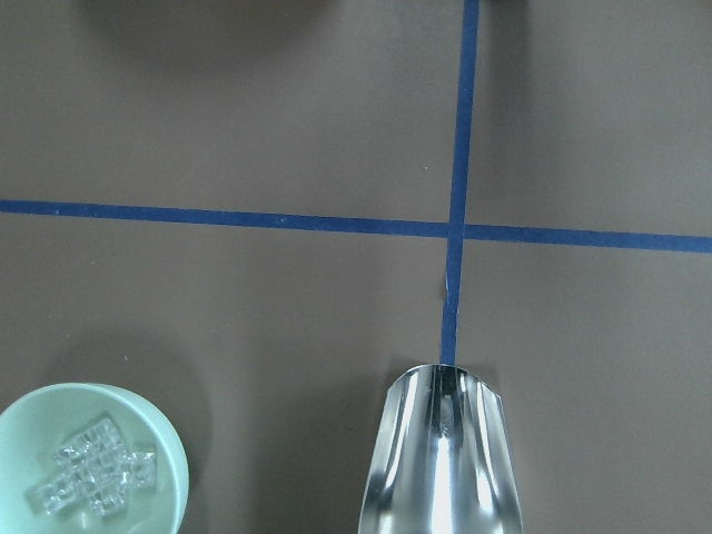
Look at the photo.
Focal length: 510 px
The metal scoop seen at (439, 456) appears at a camera distance of 31.8 cm.
The spot at (475, 180) appears at a camera distance of 34.3 cm.
The spot at (524, 140) appears at a camera distance of 34.0 cm.
The spot at (213, 342) appears at a camera distance of 36.3 cm.
The spot at (676, 399) appears at a camera distance of 32.7 cm.
The spot at (429, 399) appears at a camera distance of 32.7 cm.
